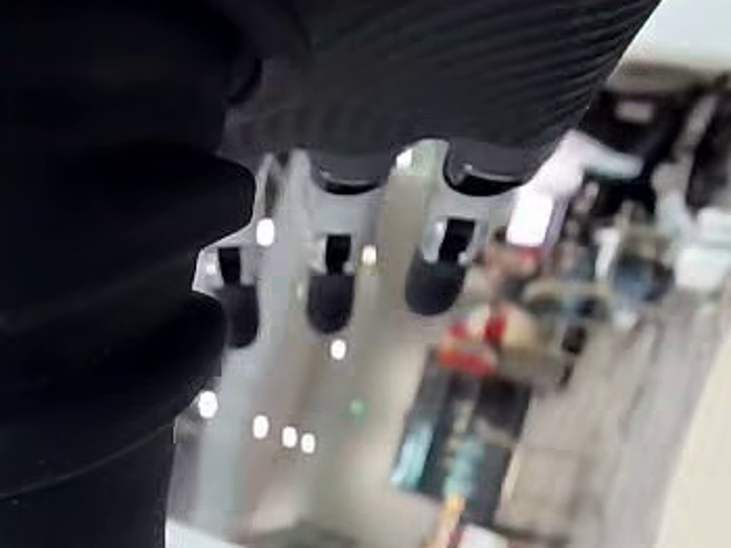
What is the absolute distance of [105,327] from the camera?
5.9 cm

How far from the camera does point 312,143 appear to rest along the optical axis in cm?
9.1

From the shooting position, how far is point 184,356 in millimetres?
66

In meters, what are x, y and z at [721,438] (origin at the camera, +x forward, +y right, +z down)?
(0.413, 0.215, 0.102)

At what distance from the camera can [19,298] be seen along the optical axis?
48mm

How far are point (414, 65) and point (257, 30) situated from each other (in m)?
0.025

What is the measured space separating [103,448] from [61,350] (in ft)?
0.036

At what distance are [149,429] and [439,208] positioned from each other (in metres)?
0.107

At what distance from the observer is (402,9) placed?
6.8 cm

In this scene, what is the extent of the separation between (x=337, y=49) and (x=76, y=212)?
3.6 cm

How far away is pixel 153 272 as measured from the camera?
59 mm

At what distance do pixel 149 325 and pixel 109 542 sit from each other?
0.027m

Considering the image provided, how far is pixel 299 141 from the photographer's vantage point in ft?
0.294

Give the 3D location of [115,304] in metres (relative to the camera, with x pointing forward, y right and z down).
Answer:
(0.058, -0.024, 0.003)

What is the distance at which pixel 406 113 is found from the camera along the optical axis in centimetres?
9.0

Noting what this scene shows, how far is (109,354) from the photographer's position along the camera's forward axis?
0.060 metres

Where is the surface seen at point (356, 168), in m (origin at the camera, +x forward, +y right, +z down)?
(0.115, -0.002, -0.018)

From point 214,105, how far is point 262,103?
0.059 feet
